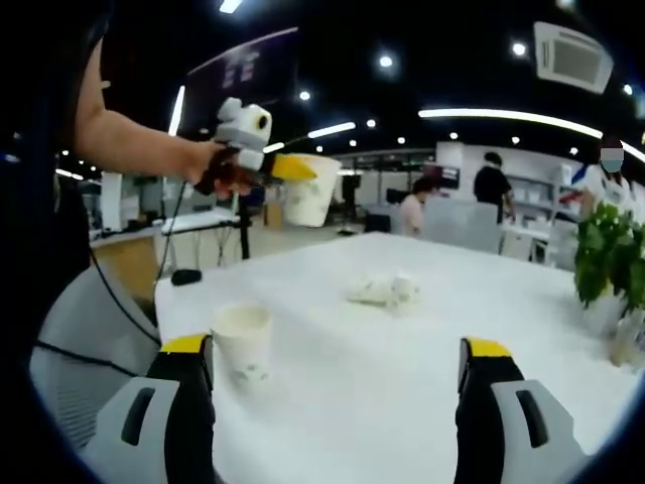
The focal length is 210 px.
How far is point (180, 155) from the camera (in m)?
0.234
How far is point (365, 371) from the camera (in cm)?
25.5
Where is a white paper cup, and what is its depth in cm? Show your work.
Location: (307, 201)
Opposite edges: (298, 224), (318, 156)
Apparent size = √((318 - 298)² + (224 - 156)²) = 71 px
Actual size ≈ 8.4 cm
Depth = focal length · actual size / apparent size = 210 · 8.4 / 71 = 24.8 cm
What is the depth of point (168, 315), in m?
0.330
